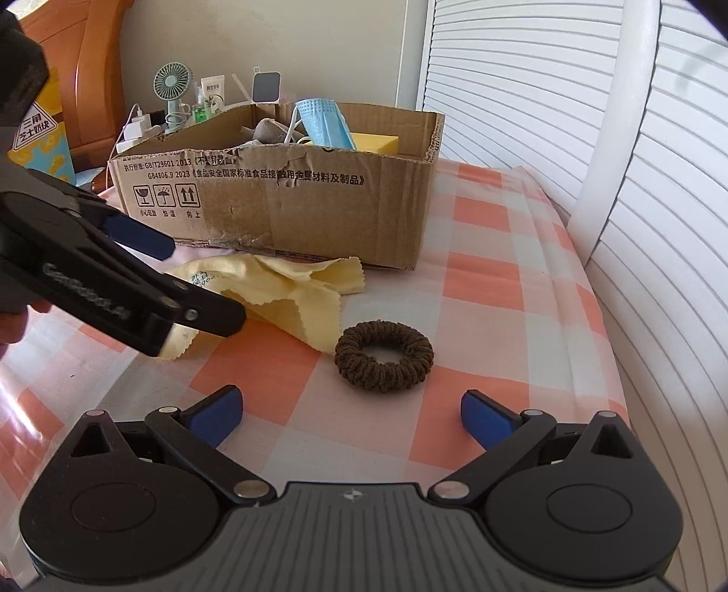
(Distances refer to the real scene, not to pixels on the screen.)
range the spot at (220, 38) to the spot at (515, 223): 945mm
the spot at (388, 214) camera depth: 190mm
farther of the spot at (83, 293) and the spot at (220, 38): The spot at (220, 38)
the spot at (386, 441) distance from viewpoint: 139mm
depth to the spot at (515, 223): 293mm
the spot at (326, 568) camera range: 39mm
estimated depth of the spot at (609, 446): 67mm
